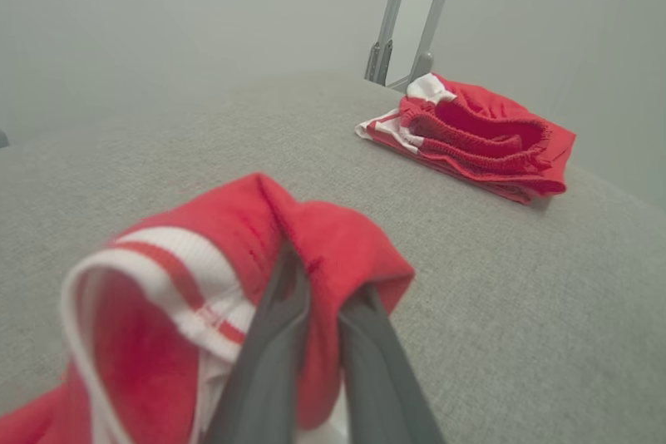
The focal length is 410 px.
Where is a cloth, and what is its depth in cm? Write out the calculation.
Pixel: (462, 128)
Endpoints: (399, 103), (564, 171)
Size in the image = √((564 - 399)² + (171 - 103)²) = 178 px
Actual size ≈ 14.5 cm
Distance = focal length · actual size / size in the image = 410 · 14.5 / 178 = 33.4 cm
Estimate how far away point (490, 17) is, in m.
0.955
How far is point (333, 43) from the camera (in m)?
1.001
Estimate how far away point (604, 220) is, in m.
0.324
